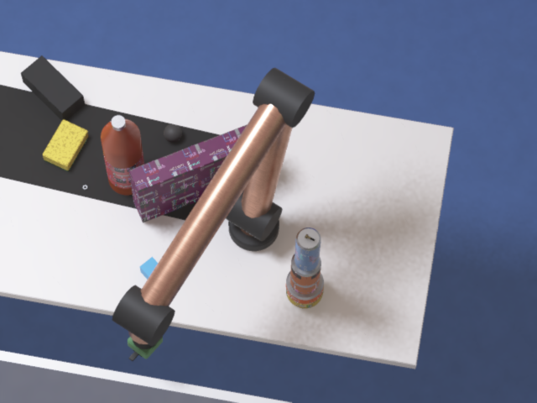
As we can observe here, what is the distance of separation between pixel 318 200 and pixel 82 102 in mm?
605

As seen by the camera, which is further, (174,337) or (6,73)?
(174,337)

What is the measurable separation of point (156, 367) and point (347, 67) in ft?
3.495

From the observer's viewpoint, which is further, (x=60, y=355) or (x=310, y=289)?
(x=60, y=355)

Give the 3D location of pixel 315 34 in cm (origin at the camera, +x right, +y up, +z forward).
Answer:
(14.0, 49.3, 536.2)

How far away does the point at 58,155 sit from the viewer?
13.826 ft

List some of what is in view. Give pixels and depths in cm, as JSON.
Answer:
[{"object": "sponge", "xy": [65, 145], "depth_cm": 422.4}]

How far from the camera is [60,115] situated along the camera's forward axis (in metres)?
4.258

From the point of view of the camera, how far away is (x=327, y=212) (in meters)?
4.204

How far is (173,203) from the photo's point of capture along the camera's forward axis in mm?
4161

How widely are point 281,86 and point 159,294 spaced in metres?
0.492

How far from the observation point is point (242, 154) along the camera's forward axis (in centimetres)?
371.9

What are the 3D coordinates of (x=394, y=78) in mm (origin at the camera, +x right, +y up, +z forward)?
(370, 360, 5309)

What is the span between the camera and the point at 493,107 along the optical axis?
5277 mm

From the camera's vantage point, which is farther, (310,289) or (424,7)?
(424,7)

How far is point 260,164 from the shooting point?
3.902 metres

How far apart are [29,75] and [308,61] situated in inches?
49.63

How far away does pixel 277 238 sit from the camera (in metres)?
4.178
